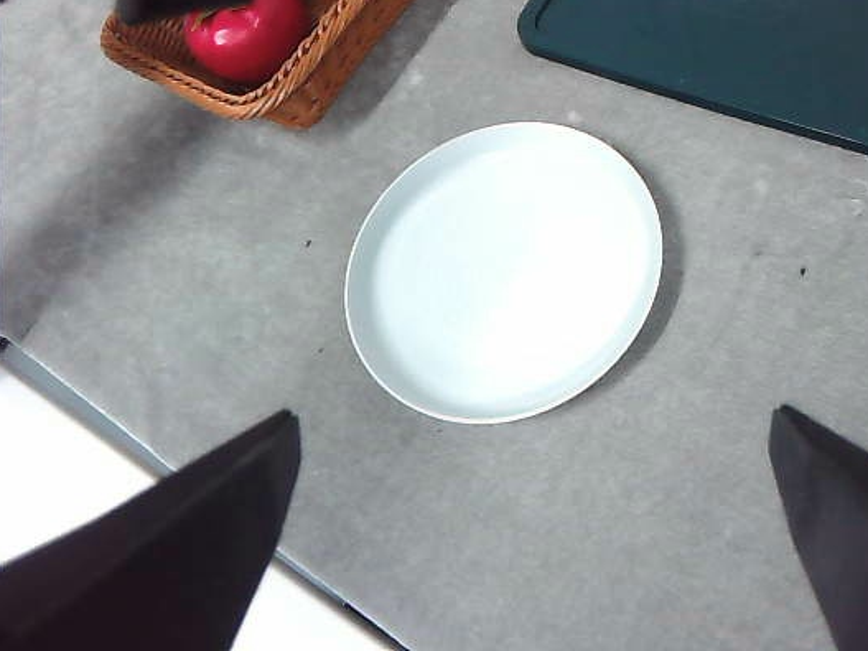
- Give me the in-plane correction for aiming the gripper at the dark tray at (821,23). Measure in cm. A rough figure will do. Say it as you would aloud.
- seventeen centimetres right and four centimetres up
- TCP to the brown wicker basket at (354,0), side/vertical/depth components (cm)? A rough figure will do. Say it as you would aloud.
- twelve centimetres left, five centimetres up and forty centimetres forward
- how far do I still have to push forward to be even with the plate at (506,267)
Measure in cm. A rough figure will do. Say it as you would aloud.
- twenty-nine centimetres
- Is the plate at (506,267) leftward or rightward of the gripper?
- left
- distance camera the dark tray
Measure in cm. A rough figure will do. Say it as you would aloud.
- forty-four centimetres
